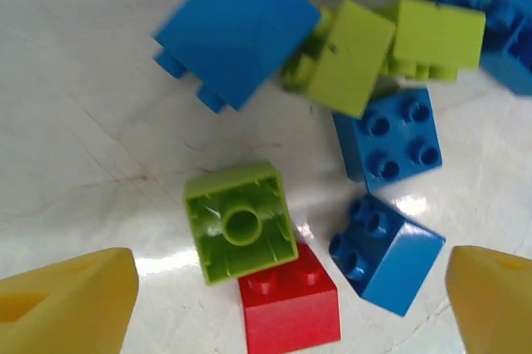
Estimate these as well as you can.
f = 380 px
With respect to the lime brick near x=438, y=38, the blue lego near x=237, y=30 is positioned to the left in the frame.
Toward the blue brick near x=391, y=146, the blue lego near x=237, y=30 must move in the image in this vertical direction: down.
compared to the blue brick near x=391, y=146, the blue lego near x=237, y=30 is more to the left in this shot.
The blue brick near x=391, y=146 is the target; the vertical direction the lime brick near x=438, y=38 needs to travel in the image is down.
